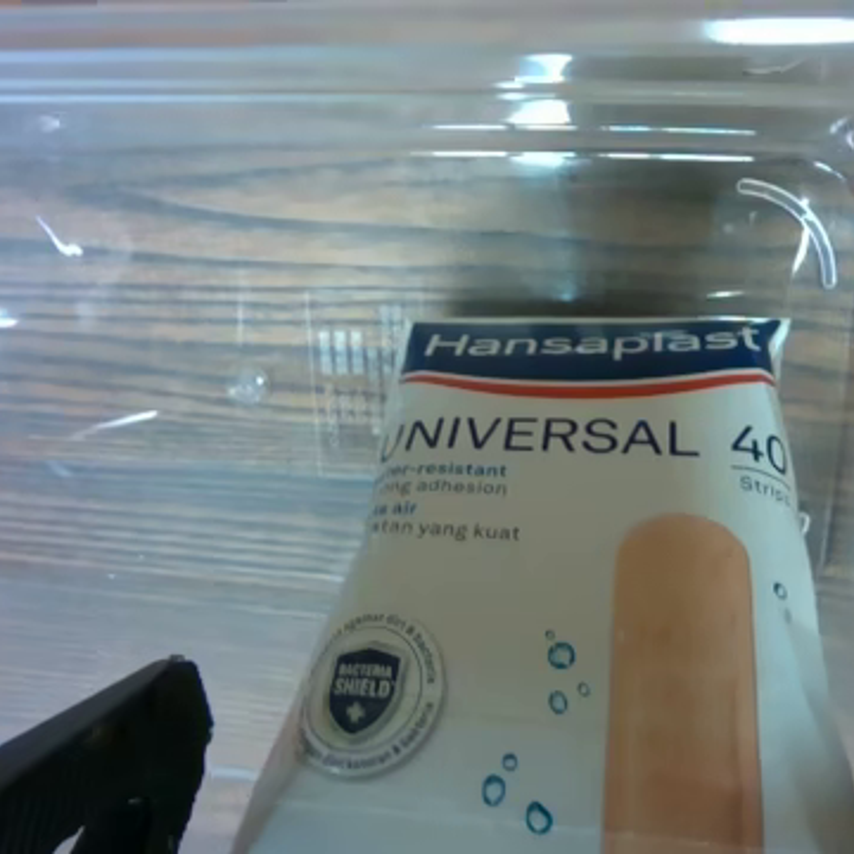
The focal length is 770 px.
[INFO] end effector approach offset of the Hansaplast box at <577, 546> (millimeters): 24
